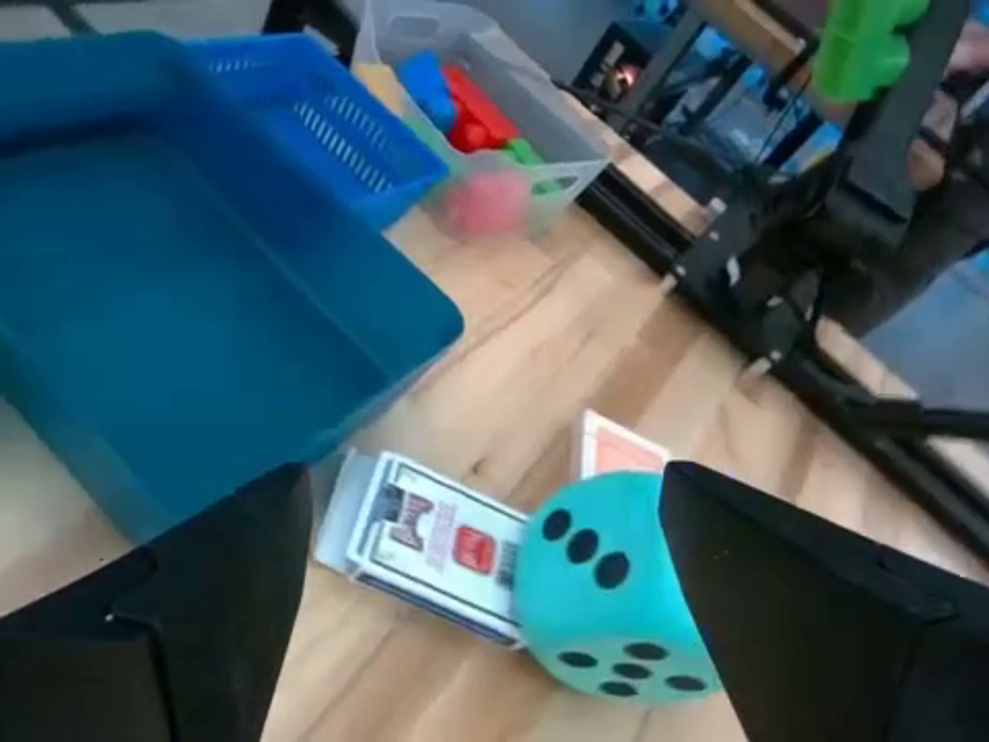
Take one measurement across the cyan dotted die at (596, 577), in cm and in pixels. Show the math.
Real size ≈ 10.0 cm
Endpoints: (570, 486), (632, 700)
Size in pixels = sqrt((632 - 570)^2 + (700 - 486)^2) = 223 px
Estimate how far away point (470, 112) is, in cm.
55.7
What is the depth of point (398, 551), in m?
0.308
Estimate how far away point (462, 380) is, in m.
0.418
